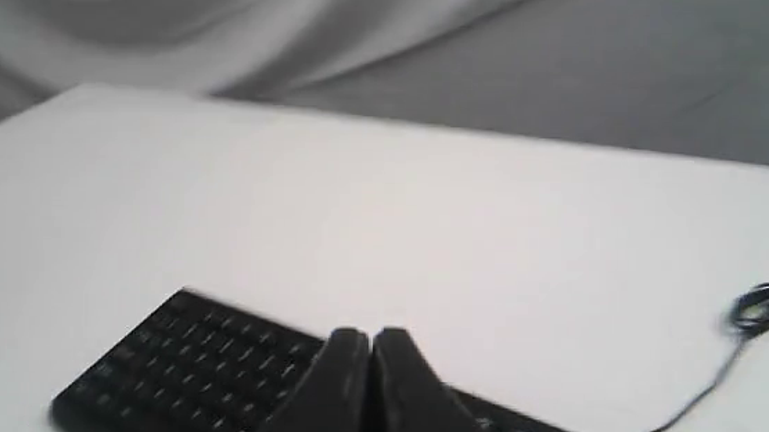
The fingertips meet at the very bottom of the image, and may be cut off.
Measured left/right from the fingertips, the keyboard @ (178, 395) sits 5 inches to the left.
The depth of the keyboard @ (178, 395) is 18 inches.
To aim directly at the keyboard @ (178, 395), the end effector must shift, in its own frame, down.
